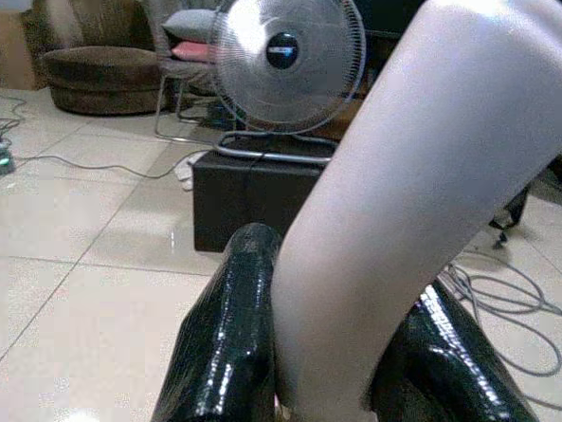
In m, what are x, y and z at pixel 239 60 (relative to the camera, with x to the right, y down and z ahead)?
(-0.111, -0.402, 1.012)

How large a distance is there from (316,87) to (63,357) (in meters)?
0.874

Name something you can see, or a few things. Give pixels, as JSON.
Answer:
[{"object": "pale dustpan handle", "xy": [404, 200]}]

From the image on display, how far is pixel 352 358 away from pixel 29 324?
1032 millimetres

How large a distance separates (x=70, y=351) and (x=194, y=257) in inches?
15.53

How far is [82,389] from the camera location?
76.5 cm

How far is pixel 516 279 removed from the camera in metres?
1.165

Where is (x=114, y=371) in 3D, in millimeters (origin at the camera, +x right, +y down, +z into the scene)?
(-349, 334, 801)

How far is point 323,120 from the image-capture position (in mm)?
1054

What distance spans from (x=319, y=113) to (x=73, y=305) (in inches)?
31.39

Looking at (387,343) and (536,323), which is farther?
(536,323)

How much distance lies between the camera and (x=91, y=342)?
853mm

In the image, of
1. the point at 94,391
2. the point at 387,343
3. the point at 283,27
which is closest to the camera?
the point at 387,343

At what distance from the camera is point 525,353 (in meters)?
0.920

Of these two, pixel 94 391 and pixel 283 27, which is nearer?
pixel 94 391

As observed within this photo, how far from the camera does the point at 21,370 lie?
786mm

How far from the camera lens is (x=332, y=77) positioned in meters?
1.010

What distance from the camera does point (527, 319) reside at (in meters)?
1.020
